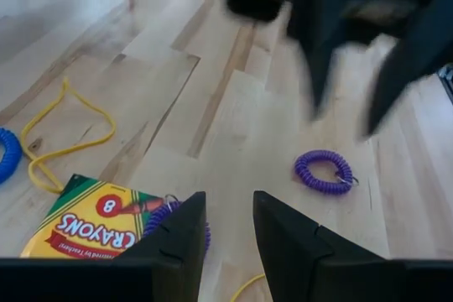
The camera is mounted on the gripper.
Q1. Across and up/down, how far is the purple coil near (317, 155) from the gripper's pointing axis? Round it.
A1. Right 10 cm and down 4 cm

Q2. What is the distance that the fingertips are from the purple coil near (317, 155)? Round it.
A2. Approximately 19 cm

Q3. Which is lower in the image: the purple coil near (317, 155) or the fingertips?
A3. The fingertips

